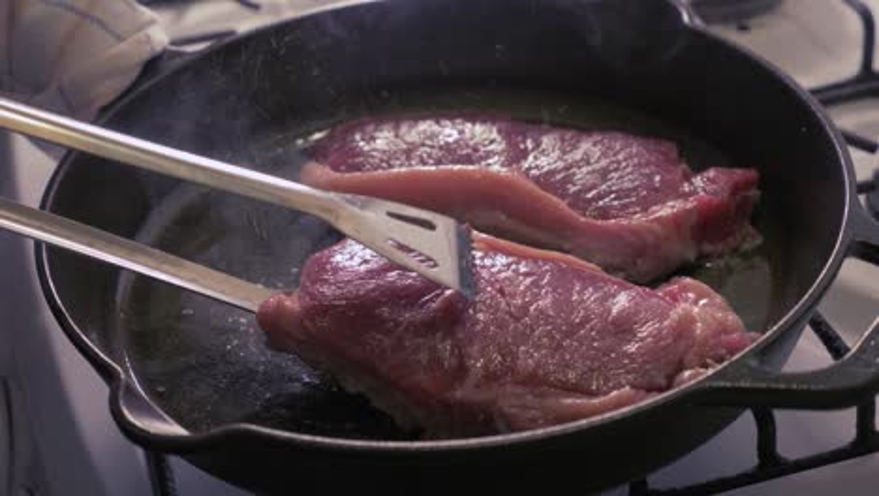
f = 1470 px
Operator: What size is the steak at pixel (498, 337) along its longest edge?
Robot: It measures roughly 17.1 centimeters.
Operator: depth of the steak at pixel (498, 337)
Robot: Looks like 51.3 centimeters.
